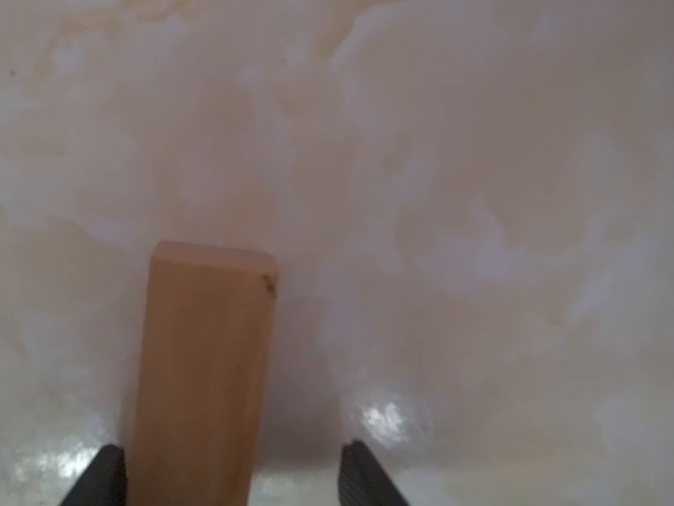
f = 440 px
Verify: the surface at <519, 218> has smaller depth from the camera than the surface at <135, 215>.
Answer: no
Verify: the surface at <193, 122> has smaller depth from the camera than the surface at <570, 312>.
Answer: yes
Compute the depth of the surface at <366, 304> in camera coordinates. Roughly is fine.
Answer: around 0.10 m
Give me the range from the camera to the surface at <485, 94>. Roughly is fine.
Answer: around 0.10 m
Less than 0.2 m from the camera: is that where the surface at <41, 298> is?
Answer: yes
